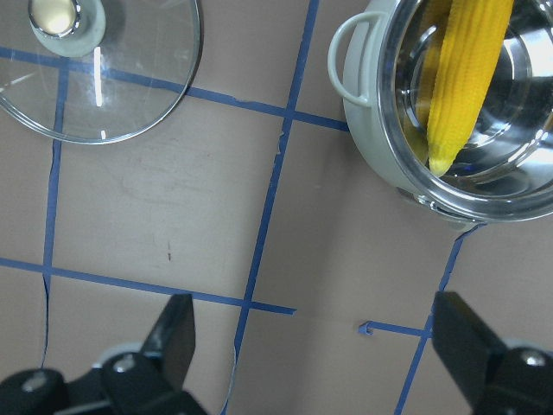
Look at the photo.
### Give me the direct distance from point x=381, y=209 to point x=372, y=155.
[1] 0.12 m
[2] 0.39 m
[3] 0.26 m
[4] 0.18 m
1

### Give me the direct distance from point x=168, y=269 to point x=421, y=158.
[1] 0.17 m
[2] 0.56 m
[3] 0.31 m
3

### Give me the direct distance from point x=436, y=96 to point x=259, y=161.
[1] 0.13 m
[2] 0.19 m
2

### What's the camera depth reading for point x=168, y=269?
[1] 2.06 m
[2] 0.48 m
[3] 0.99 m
2

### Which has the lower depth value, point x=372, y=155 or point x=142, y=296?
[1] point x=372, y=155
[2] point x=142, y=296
1

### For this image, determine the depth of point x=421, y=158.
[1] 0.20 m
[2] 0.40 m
2

